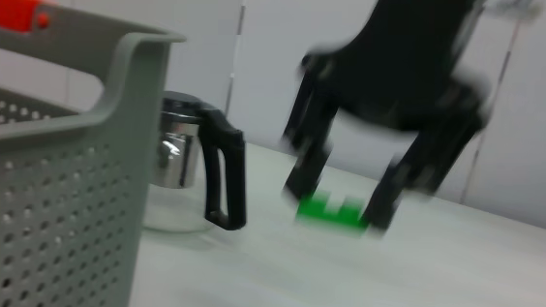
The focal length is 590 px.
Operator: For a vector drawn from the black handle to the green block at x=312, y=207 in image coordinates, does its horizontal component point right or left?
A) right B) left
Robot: A
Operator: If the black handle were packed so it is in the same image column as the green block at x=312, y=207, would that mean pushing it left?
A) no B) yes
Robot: A
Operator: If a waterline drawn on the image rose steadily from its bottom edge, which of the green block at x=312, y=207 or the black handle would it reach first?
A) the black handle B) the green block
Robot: B
